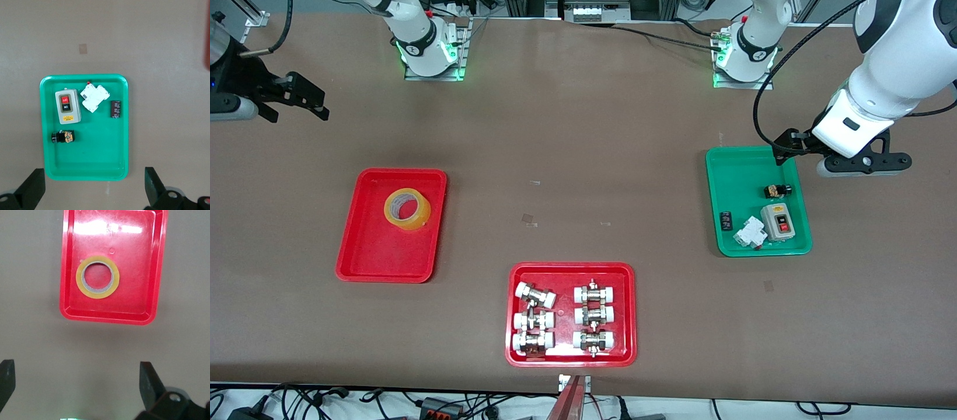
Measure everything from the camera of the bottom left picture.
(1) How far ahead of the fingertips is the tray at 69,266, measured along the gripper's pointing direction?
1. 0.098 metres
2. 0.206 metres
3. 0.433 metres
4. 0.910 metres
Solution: 3
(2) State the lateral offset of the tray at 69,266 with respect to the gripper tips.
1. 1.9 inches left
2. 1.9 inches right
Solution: 1
